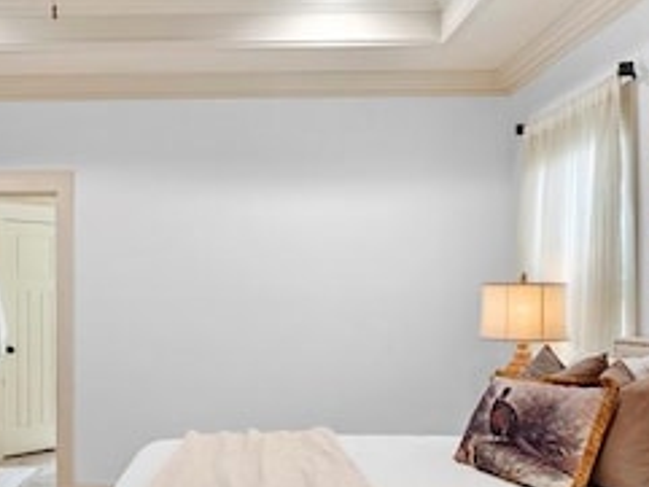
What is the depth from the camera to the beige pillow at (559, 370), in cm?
262.1
